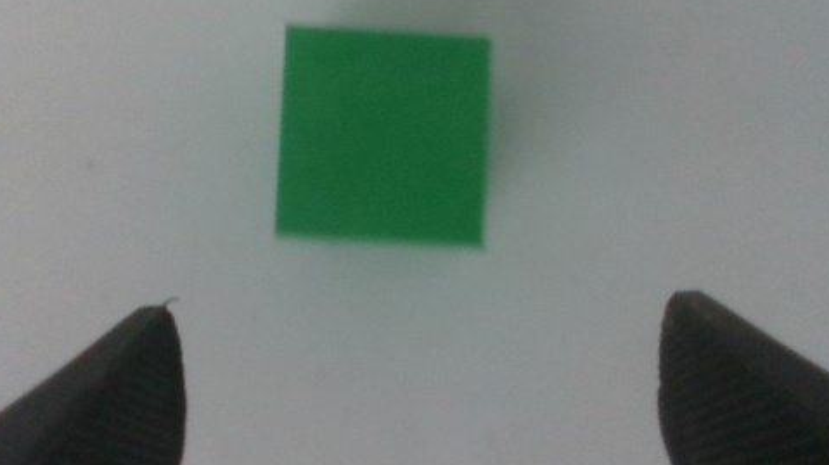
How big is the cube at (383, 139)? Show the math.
Real size ≈ 4.9 cm
Endpoints: (378, 241), (390, 32)
Apparent size = √((390 − 378)² + (241 − 32)²) = 209 px
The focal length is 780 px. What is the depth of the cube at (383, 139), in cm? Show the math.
Distance from the camera = focal length × real size / apparent size = 780 × 4.9 / 209 = 18.3 cm
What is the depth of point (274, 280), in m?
0.233
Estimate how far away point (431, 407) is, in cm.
23.2
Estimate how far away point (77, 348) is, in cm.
23.0
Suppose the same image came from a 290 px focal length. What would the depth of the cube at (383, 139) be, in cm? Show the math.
Distance from the camera = focal length × real size / apparent size = 290 × 4.9 / 209 = 6.8 cm
